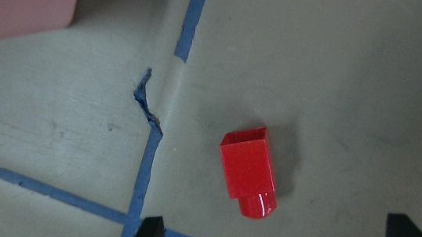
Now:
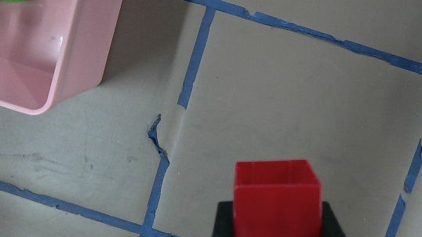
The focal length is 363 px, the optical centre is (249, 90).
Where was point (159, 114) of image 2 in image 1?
[149, 69]
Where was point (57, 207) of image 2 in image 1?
[21, 185]
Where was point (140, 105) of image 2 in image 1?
[124, 55]
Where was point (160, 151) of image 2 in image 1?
[150, 119]
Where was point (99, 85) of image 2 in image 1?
[68, 26]
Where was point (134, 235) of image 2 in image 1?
[117, 225]
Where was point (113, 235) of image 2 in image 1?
[90, 224]
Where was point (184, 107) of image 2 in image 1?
[183, 60]
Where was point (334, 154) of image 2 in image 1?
[391, 134]
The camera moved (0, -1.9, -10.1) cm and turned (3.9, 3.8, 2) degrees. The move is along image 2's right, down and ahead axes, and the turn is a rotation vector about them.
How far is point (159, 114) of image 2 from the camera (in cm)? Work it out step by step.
Same point in image 1: (149, 69)
Lens distortion: small
Without the rotation = (149, 69) rotated by (-3.9, -3.8, -2) degrees = (122, 98)
Shift in x = 122 − 159 = -37 px
Pixels from centre = 122 − 249 = -127 px
Depth = (focal length × move right − pixels from centre × move ahead) / shift = (363 × 0 − (-127) × (-10.1)) / (-37) = (0 − 1282.7) / (-37) = -1282.7 / (-37) = 34.7 cm
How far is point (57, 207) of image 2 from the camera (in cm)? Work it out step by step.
Same point in image 1: (21, 185)
Lens distortion: small
Without the rotation = (21, 185) rotated by (-3.9, -3.8, -2) degrees = (-15, 226)
Shift in x = -15 − 57 = -72 px
Pixels from centre = -15 − 249 = -264 px
Depth = (focal length × move right − pixels from centre × move ahead) / shift = (363 × 0 − (-264) × (-10.1)) / (-72) = (0 − 2666.4) / (-72) = -2666.4 / (-72) = 37.0 cm
